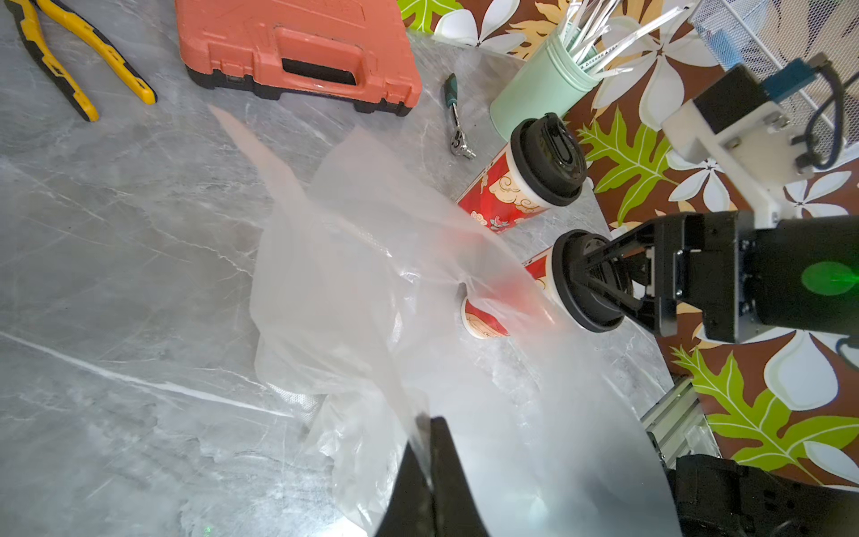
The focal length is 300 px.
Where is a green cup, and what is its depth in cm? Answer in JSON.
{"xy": [550, 83], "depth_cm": 46.5}
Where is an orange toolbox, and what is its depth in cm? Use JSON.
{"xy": [266, 47], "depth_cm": 31.1}
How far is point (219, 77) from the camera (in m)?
0.315
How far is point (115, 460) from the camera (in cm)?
21.7
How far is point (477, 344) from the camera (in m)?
0.396
